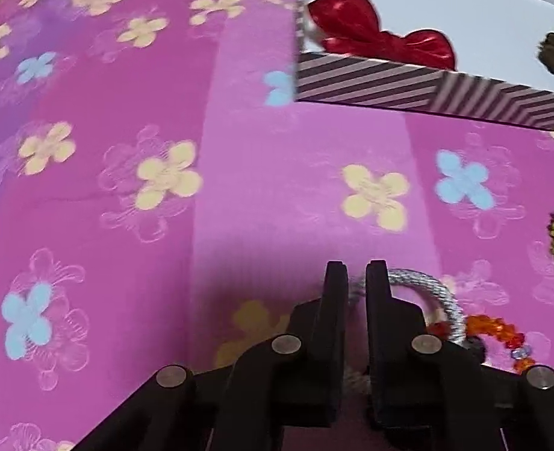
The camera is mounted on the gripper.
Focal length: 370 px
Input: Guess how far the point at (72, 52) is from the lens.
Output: About 22.7 centimeters
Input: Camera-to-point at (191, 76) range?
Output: About 21.4 centimeters
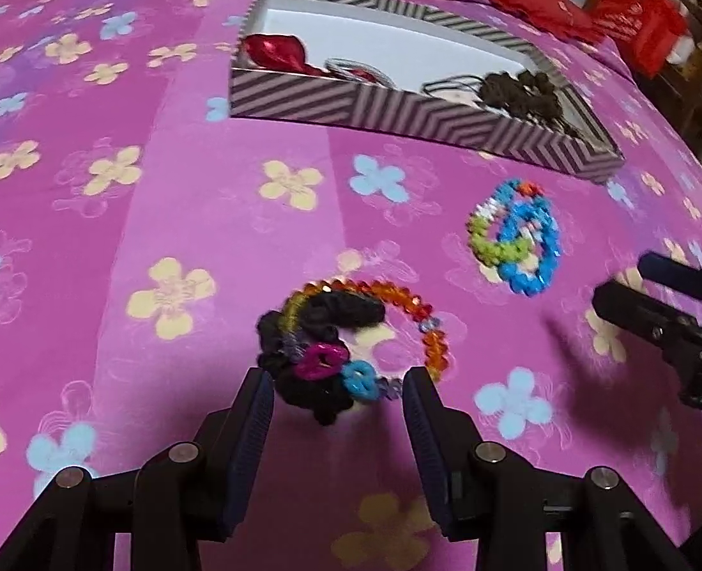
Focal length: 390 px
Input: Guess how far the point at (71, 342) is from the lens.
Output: About 13.8 centimeters
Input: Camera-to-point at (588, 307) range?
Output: About 21.5 centimeters
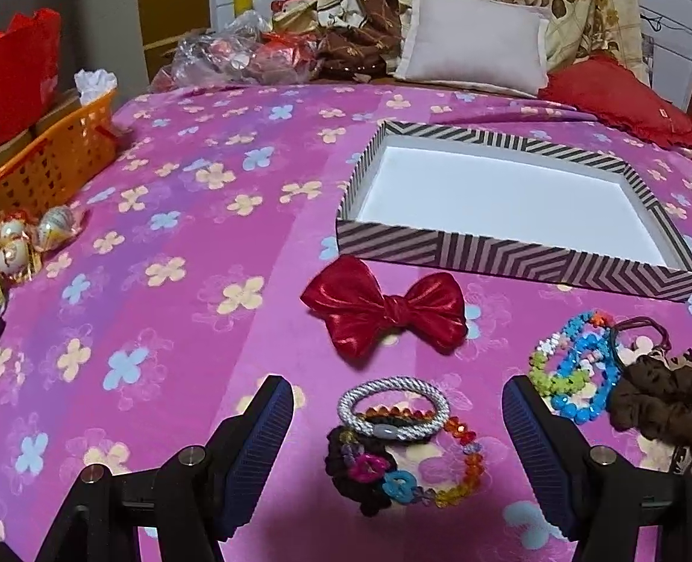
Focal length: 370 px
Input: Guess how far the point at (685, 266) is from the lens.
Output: About 23.6 centimeters
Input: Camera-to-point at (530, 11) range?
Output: About 77.7 centimeters
